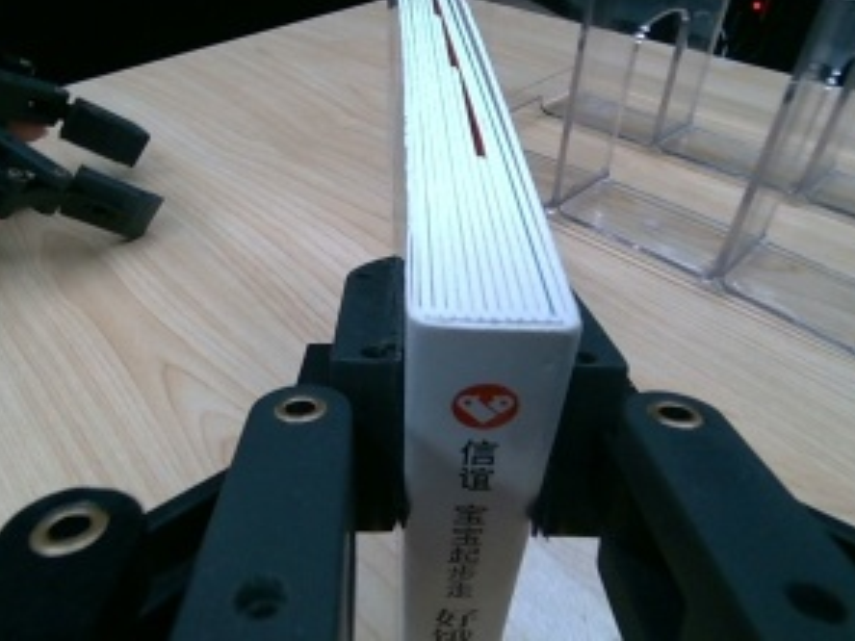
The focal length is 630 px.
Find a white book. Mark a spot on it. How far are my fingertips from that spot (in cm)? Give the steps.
Where the fingertips would meet: pixel (450, 331), depth ≈ 11.2 cm
White book: pixel (492, 316), depth ≈ 6.4 cm
Forward = object depth - fingertip depth = 6.4 - 11.2 = -4.8 cm
Right of the fingertips ≈ 0.1 cm
Down from the fingertips ≈ -0.4 cm
Total distance = √(forward² + right² + down²) = √((-4.8)² + 0.1² + (-0.4)²) = 4.8 cm
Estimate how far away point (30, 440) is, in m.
0.206
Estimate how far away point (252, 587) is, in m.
0.050
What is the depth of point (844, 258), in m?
0.275
